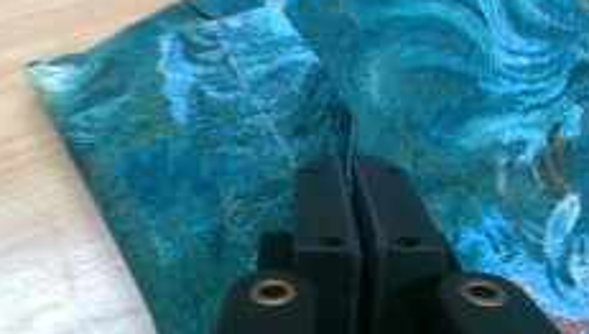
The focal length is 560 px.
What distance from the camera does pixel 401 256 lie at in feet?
0.240

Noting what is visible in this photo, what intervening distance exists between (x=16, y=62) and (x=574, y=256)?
14.6 cm

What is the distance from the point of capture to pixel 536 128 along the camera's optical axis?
0.141m

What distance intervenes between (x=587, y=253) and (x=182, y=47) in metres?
0.104

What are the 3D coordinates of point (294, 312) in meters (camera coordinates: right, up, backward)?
(0.000, -0.017, -0.065)

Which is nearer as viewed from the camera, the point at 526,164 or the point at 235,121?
the point at 235,121

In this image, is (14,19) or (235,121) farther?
(14,19)

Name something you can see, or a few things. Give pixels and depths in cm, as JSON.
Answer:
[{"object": "shirt", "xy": [541, 65], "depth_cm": 15.4}]

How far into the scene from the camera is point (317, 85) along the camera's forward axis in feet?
0.397

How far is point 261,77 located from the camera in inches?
4.77

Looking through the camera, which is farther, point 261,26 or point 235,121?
point 261,26

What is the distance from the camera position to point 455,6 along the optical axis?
15.4 cm

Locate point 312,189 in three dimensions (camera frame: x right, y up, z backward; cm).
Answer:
(0.3, -0.4, -9.1)

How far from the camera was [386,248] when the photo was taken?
7.4cm

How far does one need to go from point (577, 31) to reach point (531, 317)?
126 millimetres

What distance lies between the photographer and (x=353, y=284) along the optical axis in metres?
0.075

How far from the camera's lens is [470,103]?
0.141 m

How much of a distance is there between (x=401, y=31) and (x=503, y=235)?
5.9cm
